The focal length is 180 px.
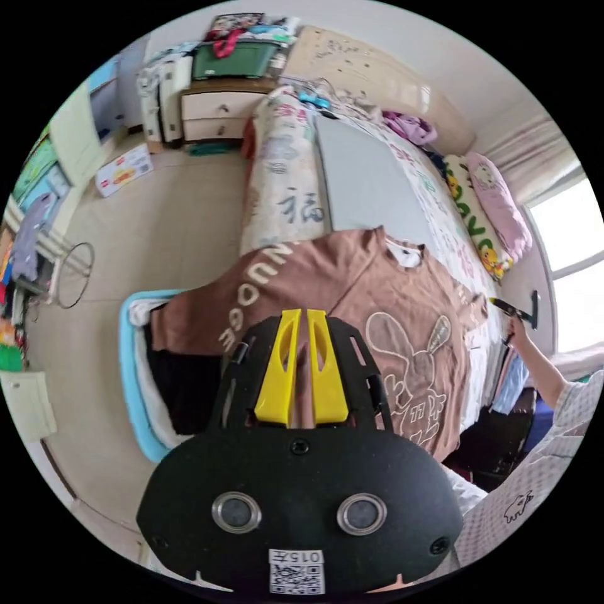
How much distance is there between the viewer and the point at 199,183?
64.2 cm

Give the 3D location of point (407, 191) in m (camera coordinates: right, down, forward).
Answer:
(0.356, -0.406, 0.478)

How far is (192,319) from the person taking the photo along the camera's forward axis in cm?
31.7

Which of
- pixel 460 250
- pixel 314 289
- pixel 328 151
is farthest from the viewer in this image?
pixel 460 250

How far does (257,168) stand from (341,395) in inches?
18.69

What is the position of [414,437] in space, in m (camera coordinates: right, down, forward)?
(0.238, 0.285, 0.280)

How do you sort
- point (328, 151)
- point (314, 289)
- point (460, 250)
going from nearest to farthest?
point (314, 289) → point (328, 151) → point (460, 250)

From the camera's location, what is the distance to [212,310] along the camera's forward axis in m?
0.31

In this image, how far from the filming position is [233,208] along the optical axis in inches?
26.63

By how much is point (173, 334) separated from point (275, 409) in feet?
1.17

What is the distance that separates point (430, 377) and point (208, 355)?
0.48 meters

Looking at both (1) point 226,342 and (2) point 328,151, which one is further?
(2) point 328,151

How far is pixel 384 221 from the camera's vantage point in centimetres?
38.0

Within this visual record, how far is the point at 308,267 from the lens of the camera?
0.29 meters

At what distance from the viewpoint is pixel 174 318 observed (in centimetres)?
31.0

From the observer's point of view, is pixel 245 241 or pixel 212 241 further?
pixel 212 241

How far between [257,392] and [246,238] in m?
0.30

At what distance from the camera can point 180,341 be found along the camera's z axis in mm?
304

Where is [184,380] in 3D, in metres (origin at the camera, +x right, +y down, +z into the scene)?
(-0.260, 0.156, 0.304)

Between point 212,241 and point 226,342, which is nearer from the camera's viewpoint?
point 226,342

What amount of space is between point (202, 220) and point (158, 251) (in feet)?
0.74

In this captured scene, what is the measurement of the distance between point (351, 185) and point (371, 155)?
0.915 feet

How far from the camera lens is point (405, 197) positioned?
459mm
